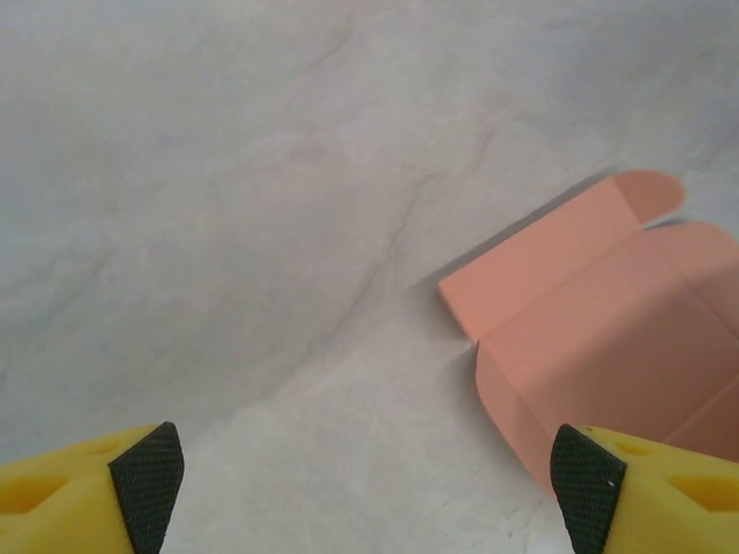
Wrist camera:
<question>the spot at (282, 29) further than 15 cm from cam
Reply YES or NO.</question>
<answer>YES.</answer>
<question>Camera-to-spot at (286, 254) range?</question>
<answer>About 27.2 cm.</answer>
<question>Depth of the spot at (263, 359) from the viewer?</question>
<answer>About 24.9 cm.</answer>
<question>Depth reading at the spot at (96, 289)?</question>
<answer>About 25.5 cm.</answer>
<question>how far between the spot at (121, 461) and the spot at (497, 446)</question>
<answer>About 21.0 cm.</answer>
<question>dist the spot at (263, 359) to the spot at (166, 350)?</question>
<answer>About 5.3 cm.</answer>
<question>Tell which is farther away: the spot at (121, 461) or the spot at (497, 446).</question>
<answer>The spot at (497, 446).</answer>
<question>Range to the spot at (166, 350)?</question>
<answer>About 24.6 cm.</answer>
